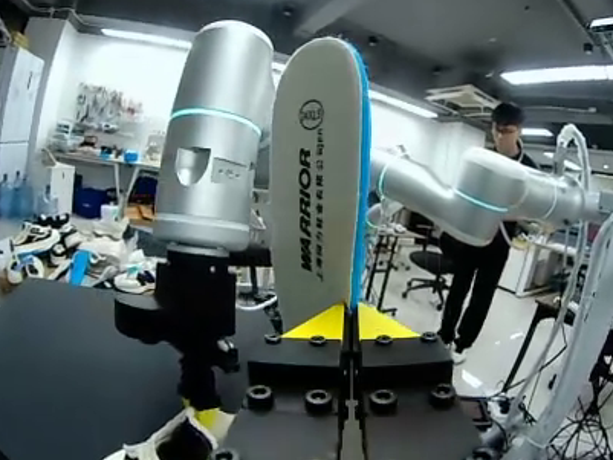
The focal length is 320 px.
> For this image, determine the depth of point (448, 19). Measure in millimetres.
3289 millimetres, roughly.
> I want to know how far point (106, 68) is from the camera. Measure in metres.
I'd estimate 3.748 metres.
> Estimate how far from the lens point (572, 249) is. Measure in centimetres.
Roughly 276.2 centimetres from the viewpoint.
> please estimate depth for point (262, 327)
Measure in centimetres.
Depth: 75.3 centimetres.
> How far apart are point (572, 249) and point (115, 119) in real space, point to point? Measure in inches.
248.9 inches
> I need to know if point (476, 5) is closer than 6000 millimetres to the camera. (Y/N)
Y
